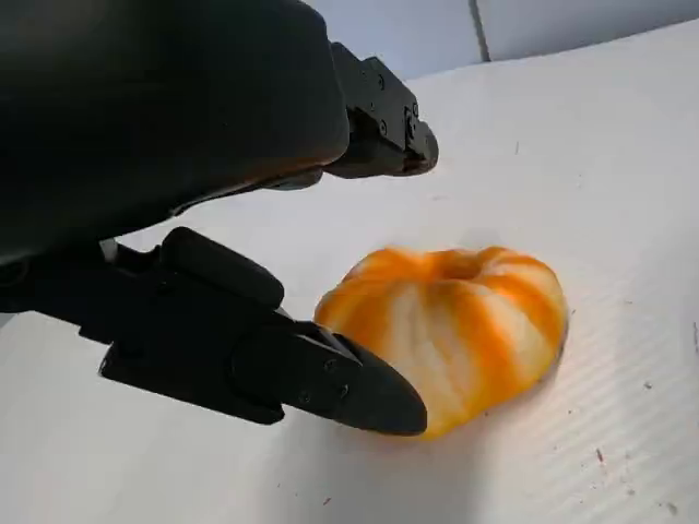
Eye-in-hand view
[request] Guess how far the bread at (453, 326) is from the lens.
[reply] 16.0 cm
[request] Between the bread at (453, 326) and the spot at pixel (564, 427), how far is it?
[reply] 5.7 cm
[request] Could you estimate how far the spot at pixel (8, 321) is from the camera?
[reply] 49.7 cm
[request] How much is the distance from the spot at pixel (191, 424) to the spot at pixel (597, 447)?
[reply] 20.5 cm
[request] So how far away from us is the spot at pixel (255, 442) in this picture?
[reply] 21.7 cm
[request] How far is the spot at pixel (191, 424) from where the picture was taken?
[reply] 24.5 cm
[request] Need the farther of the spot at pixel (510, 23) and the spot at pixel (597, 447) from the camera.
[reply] the spot at pixel (510, 23)
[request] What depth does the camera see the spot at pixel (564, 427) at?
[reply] 16.1 cm
